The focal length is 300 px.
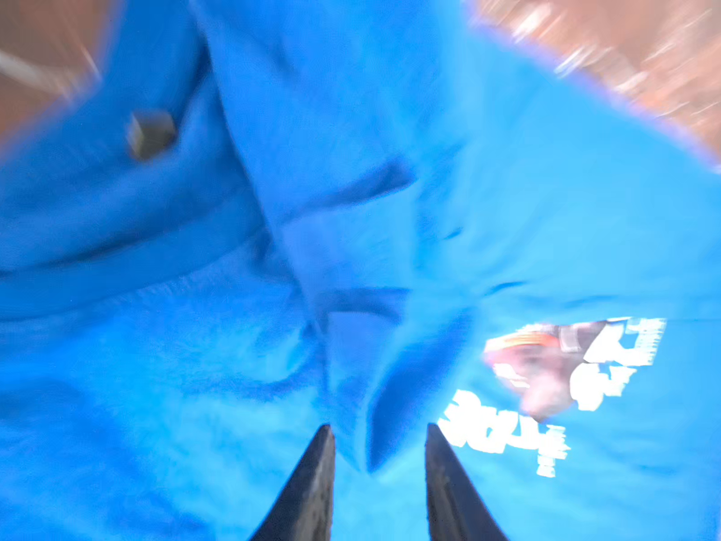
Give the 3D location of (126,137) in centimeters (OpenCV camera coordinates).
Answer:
(-8.7, -4.7, 11.9)

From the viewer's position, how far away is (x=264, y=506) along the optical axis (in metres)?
0.154

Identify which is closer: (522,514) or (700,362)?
(522,514)

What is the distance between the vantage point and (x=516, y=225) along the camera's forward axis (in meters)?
0.176

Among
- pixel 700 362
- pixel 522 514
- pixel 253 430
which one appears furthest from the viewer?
pixel 700 362

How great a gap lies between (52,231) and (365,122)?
11.7 cm

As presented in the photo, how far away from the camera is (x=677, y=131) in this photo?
21.8cm

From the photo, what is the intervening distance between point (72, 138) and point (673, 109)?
0.361 m

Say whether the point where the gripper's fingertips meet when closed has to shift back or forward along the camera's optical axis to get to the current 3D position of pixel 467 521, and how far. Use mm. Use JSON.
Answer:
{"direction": "back", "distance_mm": 36}

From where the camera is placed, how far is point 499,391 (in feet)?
0.629

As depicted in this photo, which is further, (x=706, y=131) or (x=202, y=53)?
(x=706, y=131)

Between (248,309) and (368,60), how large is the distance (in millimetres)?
107

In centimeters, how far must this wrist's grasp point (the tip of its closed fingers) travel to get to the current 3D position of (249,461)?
8.7

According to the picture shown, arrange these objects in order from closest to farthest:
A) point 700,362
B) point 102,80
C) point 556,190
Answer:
point 102,80
point 556,190
point 700,362

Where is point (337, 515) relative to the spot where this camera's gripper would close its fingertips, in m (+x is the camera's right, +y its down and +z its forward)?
(-0.017, 0.074, 0.073)

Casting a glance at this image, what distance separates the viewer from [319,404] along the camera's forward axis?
0.507 ft

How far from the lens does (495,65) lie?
161mm

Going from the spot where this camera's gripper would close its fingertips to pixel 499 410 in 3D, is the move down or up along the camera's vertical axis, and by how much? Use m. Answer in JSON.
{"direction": "down", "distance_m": 0.035}

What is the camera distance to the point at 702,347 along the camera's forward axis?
0.261m

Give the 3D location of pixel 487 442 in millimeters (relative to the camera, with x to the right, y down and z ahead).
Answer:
(83, 105, 193)

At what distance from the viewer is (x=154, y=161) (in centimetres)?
12.0

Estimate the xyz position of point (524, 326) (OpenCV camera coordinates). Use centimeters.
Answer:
(10.7, 3.4, 19.0)

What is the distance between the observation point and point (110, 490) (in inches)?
5.13

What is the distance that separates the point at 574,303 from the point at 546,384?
56mm

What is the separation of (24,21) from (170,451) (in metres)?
0.157

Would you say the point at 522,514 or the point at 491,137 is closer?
the point at 491,137

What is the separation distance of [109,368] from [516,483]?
24.7cm
